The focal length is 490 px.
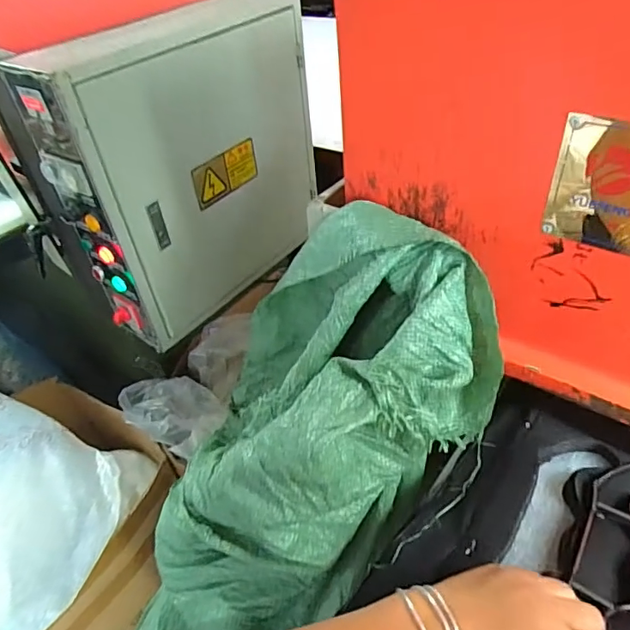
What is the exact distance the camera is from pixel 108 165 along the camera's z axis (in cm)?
71.1

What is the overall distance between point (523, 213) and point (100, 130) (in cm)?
56.6

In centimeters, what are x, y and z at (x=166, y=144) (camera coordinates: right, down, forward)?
(-23.4, -26.9, 77.1)

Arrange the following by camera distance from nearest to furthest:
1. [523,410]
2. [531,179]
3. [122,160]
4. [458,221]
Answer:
[531,179] → [458,221] → [523,410] → [122,160]

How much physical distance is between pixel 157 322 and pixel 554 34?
75.3 centimetres

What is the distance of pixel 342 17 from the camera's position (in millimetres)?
428

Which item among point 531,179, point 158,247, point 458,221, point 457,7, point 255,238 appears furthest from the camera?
point 255,238

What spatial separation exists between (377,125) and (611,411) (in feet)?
1.168

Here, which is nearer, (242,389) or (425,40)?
(425,40)

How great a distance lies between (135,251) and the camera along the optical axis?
2.648 feet

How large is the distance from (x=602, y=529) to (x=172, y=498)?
0.484 m

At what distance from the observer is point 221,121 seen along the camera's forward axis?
2.776 ft

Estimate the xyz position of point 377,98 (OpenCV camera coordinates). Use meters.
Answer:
(0.058, -0.203, 0.459)

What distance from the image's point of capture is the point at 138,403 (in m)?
1.161

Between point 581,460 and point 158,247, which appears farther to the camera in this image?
point 158,247

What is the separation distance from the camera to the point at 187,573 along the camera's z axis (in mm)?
599

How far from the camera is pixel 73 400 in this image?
1.276 meters

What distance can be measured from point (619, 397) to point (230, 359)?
0.910 m

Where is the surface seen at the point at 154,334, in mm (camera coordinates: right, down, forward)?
(-302, 36, 921)

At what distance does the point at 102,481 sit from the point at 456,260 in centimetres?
87.4

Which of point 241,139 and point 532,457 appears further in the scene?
point 241,139

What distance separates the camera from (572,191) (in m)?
0.401

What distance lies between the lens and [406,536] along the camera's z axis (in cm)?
44.7
